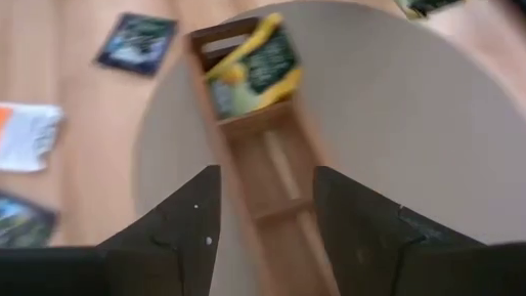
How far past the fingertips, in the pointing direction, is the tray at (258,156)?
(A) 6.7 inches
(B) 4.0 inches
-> A
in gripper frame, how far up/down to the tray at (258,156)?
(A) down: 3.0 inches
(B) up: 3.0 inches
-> A
